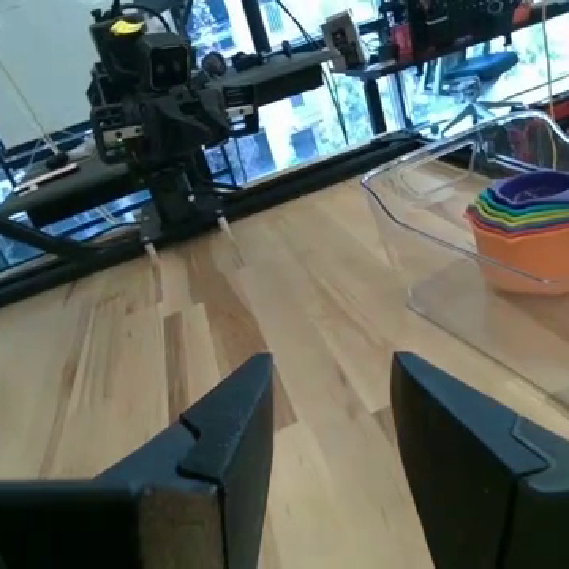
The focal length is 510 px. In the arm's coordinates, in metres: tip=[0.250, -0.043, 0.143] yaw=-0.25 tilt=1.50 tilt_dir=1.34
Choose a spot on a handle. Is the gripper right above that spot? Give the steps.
Handle: at (541, 188)
Where the gripper would land: below the image
Offset right in the image ~ 0.153 m
Offset up in the image ~ 0.269 m
Image right, in the arm's axes = (cos(yaw), sin(yaw)) = (cos(-0.25), sin(-0.25)) = (0.969, -0.247)
Image up, in the arm's axes = (-sin(yaw), cos(yaw)) = (0.247, 0.969)
Move = offset right * image right + offset up * image up = 0.153 * (0.969, -0.247) + 0.269 * (0.247, 0.969) = (0.215, 0.223) m
New position = tip + move = (0.250, -0.043) + (0.215, 0.223) = (0.465, 0.180) m
Length of the move = sqrt(0.215**2 + 0.223**2) = 0.310 m
Lined up (within 0.02 m)? 0.310 >= 0.02, so no
